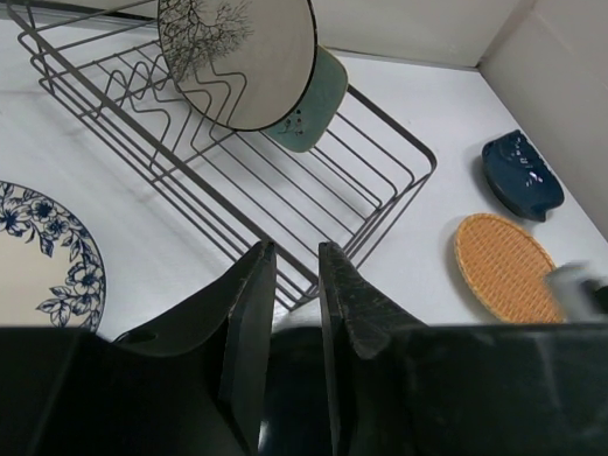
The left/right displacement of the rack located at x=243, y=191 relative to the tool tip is three inches to the left.
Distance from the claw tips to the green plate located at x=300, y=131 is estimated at sixteen inches.
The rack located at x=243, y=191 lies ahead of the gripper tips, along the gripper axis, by ten inches.
